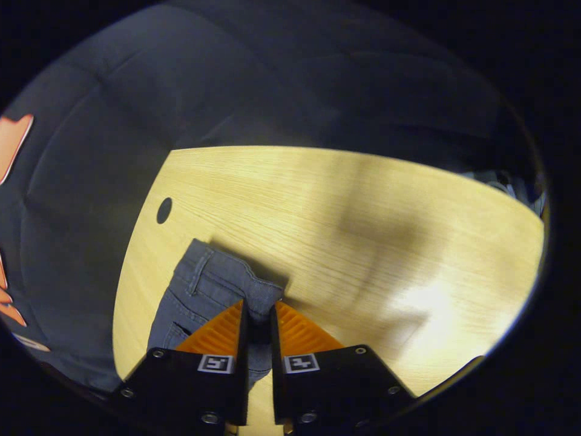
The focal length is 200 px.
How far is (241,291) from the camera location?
0.148m

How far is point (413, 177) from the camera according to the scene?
13.7cm

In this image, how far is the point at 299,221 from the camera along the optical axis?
174 millimetres

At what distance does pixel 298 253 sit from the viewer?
0.535ft

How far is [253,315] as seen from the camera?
125mm

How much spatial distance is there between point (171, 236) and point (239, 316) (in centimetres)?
22.8

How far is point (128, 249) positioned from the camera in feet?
1.184

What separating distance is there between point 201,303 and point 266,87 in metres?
0.541

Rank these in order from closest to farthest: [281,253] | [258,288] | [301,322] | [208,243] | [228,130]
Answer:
[301,322] < [258,288] < [281,253] < [208,243] < [228,130]

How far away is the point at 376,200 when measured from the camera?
0.147 m

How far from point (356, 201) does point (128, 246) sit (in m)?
0.526

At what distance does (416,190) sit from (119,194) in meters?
0.534

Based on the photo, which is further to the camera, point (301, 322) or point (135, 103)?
point (135, 103)

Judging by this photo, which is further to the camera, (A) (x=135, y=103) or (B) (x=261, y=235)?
(A) (x=135, y=103)

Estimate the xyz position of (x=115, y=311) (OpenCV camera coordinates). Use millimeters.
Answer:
(-502, 323, 329)

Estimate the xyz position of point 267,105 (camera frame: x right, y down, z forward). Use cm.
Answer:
(-4.8, -35.5, 45.1)

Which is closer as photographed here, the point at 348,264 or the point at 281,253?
the point at 348,264

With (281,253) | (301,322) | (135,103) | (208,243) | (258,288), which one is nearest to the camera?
(301,322)

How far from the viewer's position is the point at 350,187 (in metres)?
0.162

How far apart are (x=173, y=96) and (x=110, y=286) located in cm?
61.3

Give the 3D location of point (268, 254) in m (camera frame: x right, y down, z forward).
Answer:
(-0.020, 0.039, 0.176)

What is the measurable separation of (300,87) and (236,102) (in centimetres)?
18.1

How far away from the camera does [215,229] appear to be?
0.223 metres
